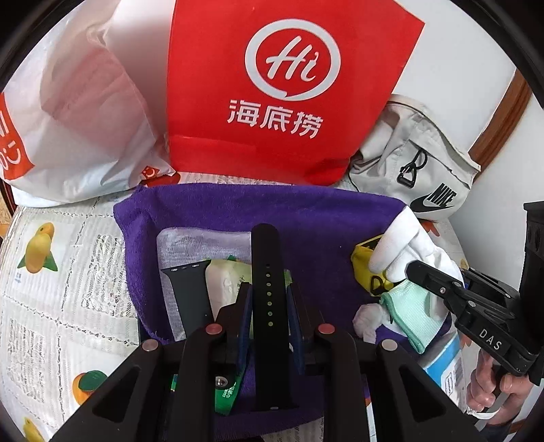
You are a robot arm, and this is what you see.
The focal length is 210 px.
> The point at (318, 303) vs the point at (153, 304), which is nearer the lens?
the point at (153, 304)
> The point at (318, 145) vs the point at (272, 113), which is nearer the lens?
the point at (272, 113)
> The point at (332, 244) vs the point at (227, 221), which is nearer the lens?
the point at (227, 221)
> Range to the point at (429, 346)?
14.6 centimeters
> Roughly how far is the point at (272, 113) from the point at (153, 304) in the actual scene?
19.7 centimeters
